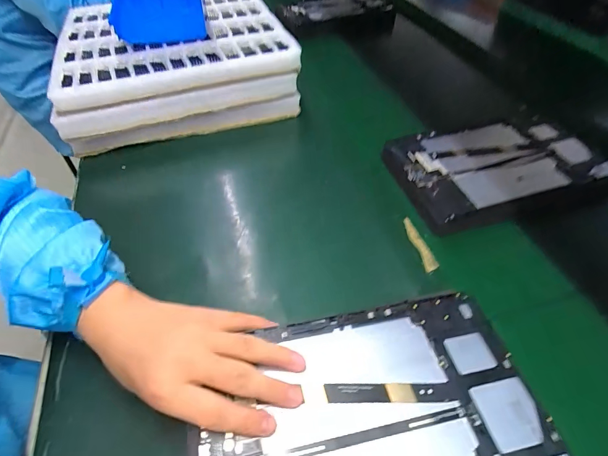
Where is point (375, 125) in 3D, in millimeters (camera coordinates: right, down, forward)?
(127, -183, 632)

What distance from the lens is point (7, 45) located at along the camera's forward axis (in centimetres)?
71.5

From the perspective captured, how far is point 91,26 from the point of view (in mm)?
553

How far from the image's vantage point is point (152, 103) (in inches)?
18.03

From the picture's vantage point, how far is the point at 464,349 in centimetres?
28.3

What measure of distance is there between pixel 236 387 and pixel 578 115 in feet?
3.034

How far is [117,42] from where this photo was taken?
50.7cm

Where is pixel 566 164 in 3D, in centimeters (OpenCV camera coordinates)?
(31.9, -7.8, 44.4)

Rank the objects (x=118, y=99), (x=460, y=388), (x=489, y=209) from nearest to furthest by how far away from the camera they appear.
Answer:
(x=460, y=388) → (x=489, y=209) → (x=118, y=99)

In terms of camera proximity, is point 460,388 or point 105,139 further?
point 105,139

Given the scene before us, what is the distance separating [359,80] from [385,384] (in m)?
0.469

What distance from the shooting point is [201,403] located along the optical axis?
22.3cm

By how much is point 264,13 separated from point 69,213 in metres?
0.436

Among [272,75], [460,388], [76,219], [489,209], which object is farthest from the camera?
[272,75]

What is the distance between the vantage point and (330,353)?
27.3cm

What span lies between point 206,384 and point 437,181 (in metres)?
0.334

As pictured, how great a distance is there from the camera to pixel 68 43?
20.18 inches

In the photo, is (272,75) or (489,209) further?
(272,75)

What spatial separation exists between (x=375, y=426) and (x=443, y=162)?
0.317 meters

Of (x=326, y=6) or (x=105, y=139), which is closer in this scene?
(x=105, y=139)

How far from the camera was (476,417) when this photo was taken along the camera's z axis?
0.251m

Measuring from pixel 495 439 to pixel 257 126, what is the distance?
462mm

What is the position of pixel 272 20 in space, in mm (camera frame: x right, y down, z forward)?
(-50, -322, 540)
